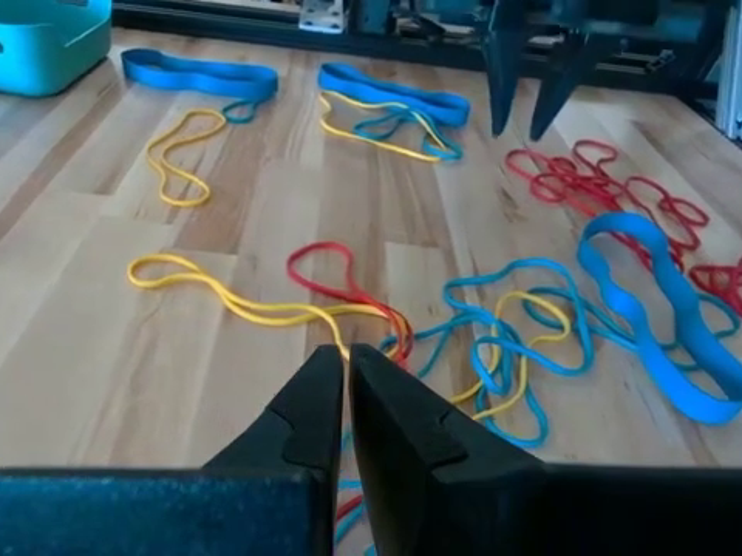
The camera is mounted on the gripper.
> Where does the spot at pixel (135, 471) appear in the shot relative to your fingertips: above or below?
below
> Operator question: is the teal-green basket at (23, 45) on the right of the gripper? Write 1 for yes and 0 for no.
0
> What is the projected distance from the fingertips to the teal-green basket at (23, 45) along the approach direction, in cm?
about 32.2 cm
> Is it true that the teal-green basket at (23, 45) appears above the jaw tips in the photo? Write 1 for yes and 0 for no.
1
